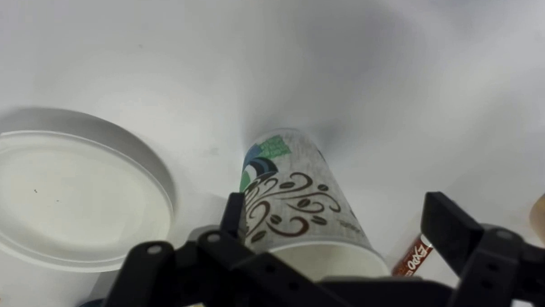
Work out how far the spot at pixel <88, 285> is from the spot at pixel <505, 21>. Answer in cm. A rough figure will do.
about 43 cm
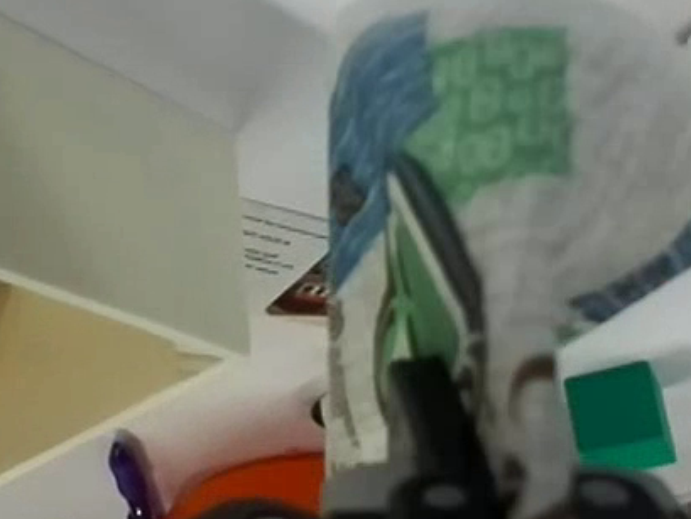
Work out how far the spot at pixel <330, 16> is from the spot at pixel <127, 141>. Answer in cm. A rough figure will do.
about 5 cm
